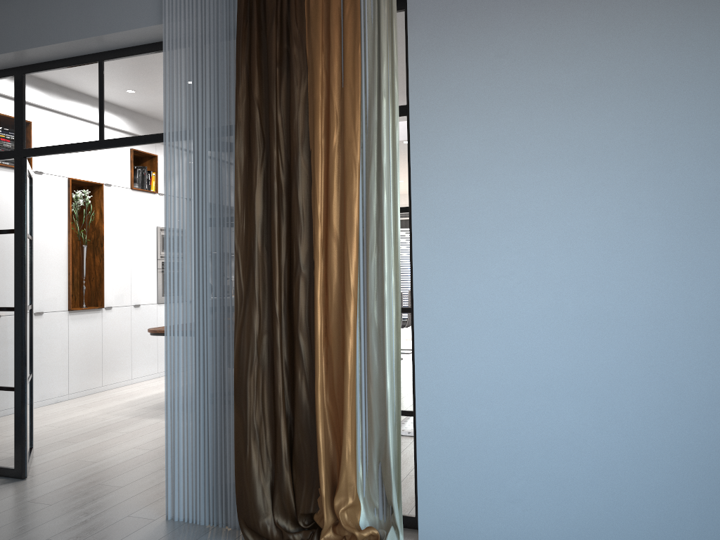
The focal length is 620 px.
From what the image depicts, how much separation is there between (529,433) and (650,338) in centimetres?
65

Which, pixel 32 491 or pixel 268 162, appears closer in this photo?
pixel 268 162

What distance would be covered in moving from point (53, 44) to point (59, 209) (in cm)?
327

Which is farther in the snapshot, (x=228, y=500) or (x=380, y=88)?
(x=228, y=500)

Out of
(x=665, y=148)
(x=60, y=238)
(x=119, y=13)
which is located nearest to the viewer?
(x=665, y=148)

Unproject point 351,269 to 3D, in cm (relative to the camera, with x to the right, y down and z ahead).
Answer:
(-4, 7, 291)

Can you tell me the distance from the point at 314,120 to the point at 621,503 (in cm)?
218

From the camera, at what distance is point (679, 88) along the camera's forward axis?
257cm

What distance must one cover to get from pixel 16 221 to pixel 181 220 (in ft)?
4.90

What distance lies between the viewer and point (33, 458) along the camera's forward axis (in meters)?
4.51

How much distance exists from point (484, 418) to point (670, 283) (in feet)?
3.21

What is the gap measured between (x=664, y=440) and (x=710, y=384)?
29cm

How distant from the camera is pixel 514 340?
278 cm

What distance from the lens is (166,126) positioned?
11.1ft

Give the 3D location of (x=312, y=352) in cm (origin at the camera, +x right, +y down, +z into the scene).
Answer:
(-23, 48, 301)

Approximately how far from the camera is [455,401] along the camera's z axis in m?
2.86

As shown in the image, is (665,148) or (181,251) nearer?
(665,148)

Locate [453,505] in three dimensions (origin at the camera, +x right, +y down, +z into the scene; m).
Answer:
(0.43, 1.15, 2.85)

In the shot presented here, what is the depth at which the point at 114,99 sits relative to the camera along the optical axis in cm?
386

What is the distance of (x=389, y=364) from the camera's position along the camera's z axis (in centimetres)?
283

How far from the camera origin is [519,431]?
9.06ft

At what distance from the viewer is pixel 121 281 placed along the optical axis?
24.5 ft

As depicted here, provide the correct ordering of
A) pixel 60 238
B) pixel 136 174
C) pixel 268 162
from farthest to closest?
pixel 136 174 → pixel 60 238 → pixel 268 162
